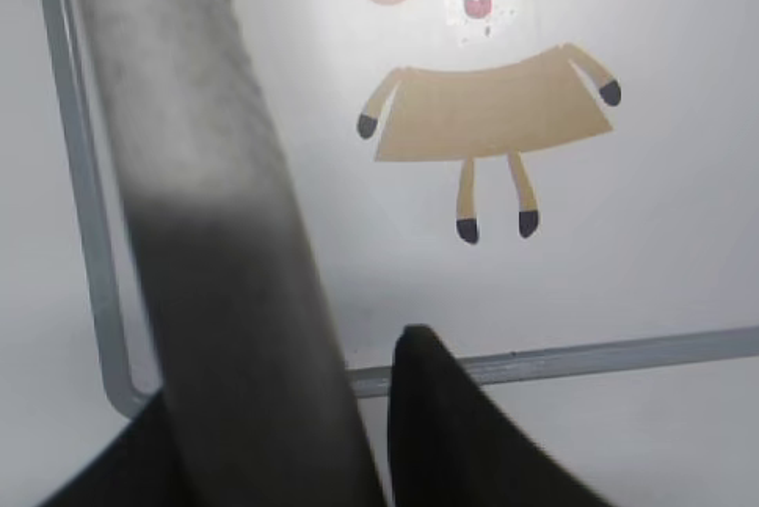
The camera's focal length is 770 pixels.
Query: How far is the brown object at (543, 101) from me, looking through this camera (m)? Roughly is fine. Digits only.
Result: 0.20
